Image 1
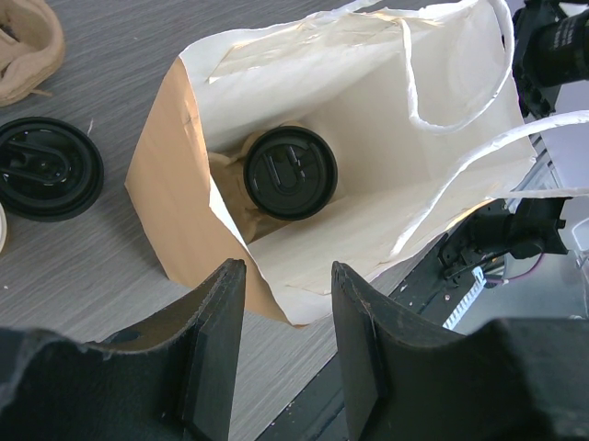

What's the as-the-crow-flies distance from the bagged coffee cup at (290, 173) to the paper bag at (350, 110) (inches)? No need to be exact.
3

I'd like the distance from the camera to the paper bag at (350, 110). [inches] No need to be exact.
14

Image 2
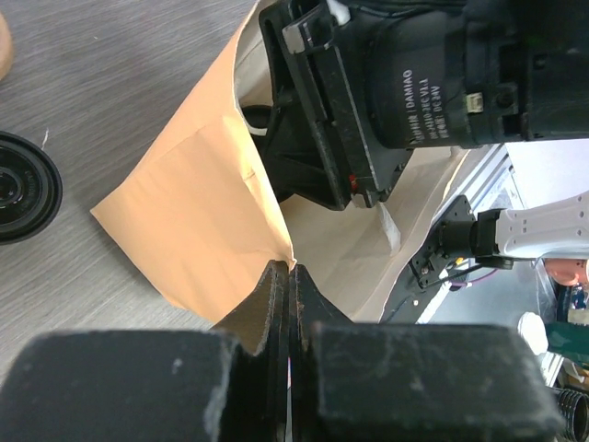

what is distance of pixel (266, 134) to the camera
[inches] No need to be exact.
8

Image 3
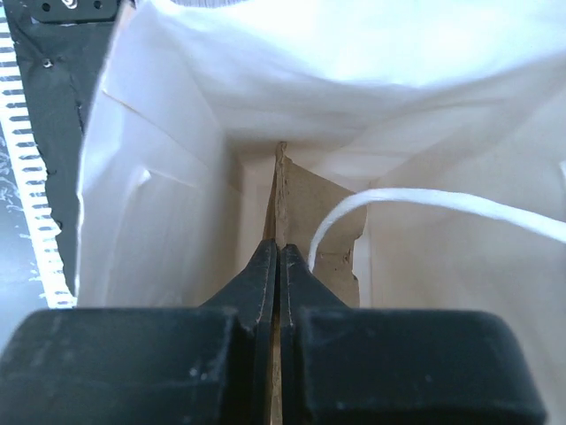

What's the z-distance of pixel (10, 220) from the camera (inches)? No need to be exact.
12

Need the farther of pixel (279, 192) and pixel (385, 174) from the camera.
pixel (385, 174)

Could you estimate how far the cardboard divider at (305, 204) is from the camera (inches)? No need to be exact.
4

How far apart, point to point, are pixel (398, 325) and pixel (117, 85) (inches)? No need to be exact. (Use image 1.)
15

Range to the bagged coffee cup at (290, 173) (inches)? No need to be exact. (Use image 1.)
13

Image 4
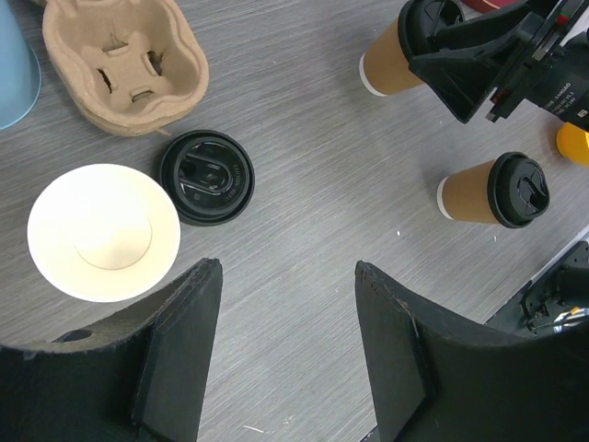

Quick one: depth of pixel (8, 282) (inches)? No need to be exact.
11

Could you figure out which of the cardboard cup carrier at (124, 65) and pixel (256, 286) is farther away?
pixel (256, 286)

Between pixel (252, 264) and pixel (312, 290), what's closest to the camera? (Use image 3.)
pixel (312, 290)

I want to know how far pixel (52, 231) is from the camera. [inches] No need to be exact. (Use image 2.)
12

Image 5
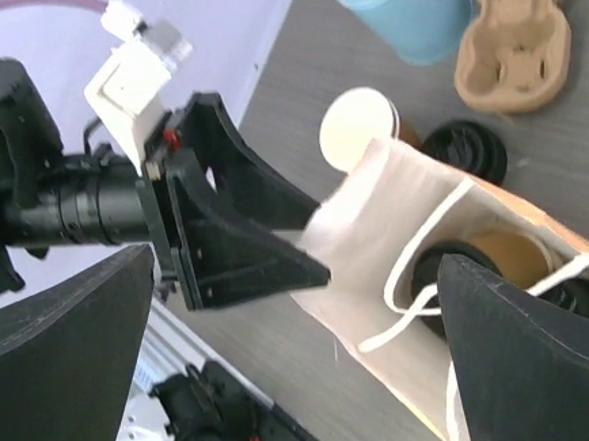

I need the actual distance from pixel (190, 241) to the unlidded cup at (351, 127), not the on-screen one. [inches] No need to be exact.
12

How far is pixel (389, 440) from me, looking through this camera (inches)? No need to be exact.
22

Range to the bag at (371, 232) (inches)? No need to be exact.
15

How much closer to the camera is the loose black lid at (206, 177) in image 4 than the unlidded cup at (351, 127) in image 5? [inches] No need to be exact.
9

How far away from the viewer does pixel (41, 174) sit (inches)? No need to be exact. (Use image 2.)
11

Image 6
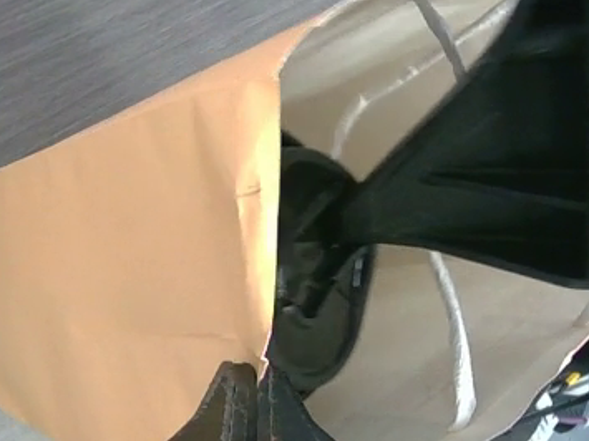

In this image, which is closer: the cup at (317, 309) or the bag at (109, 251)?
bag

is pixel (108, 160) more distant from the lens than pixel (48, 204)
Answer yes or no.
no

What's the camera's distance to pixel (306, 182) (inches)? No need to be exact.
8

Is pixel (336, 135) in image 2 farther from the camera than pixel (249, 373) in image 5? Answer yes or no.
no

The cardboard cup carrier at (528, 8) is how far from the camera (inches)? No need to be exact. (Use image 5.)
20

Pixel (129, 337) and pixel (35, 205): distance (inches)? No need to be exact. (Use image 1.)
11

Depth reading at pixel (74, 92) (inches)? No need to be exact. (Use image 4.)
10

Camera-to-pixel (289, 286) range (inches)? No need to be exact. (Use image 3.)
4

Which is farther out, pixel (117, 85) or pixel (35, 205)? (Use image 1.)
pixel (117, 85)

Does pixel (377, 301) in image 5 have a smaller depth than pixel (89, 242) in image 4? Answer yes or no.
no

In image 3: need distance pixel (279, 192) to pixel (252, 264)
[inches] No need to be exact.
1

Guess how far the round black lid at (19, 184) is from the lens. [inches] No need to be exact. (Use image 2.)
11

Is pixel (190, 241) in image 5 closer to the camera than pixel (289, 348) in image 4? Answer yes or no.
yes

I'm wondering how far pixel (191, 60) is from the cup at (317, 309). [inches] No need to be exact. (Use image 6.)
11

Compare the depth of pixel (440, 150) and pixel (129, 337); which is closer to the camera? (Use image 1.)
pixel (129, 337)

